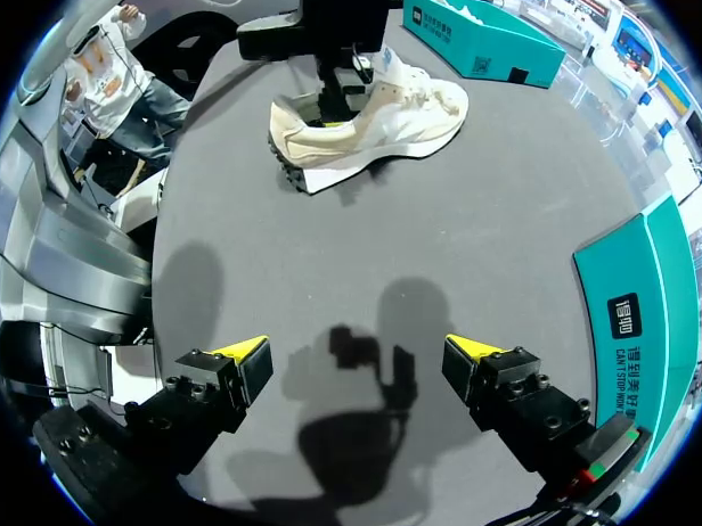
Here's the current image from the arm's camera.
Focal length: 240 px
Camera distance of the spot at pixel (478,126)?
roughly 30.7 centimetres
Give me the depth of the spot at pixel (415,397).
roughly 21.7 centimetres
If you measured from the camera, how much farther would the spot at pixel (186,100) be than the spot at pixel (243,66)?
roughly 35.8 centimetres
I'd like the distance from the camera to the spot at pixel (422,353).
roughly 23.0 centimetres
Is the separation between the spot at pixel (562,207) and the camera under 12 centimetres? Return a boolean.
false
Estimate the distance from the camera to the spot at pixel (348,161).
roughly 27.0 centimetres
